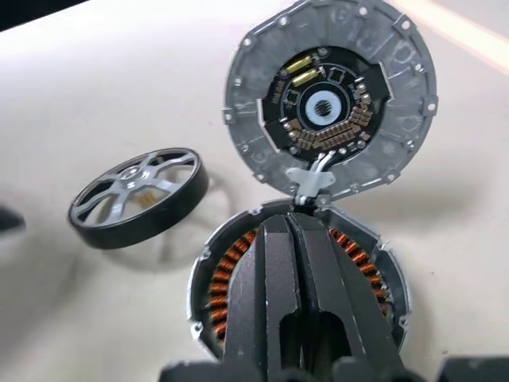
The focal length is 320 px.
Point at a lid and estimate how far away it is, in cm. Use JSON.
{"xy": [331, 99], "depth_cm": 14.0}
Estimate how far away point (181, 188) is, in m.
0.165
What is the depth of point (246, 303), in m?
0.063
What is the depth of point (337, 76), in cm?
13.4
